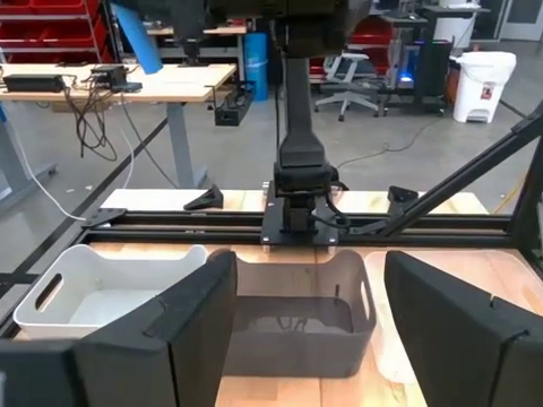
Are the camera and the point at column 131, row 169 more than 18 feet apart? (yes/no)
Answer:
no
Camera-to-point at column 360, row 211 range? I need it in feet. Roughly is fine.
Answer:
2
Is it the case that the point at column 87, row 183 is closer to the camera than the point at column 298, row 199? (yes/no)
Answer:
no
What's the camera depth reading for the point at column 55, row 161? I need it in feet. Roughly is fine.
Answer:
10
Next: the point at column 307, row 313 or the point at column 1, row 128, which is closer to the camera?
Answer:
point at column 307, row 313
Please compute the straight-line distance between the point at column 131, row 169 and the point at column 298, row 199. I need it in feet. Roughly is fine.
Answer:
8
